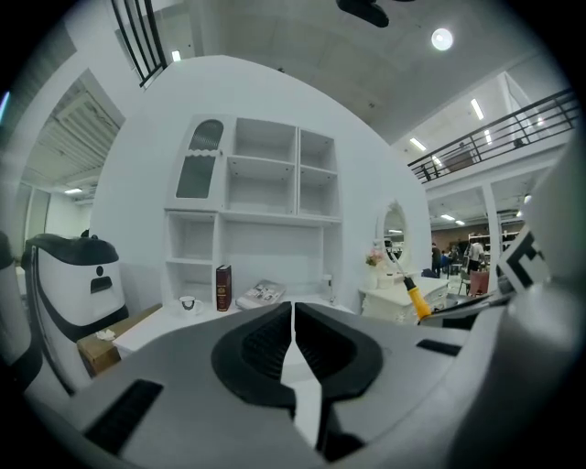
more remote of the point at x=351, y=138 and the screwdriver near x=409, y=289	the point at x=351, y=138
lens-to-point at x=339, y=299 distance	0.788 m
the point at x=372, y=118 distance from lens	4.259 m
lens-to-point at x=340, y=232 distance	0.838 m
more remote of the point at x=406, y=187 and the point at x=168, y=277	the point at x=406, y=187
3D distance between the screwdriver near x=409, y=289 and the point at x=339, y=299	0.717 m
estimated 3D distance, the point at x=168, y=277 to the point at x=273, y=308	0.827 m
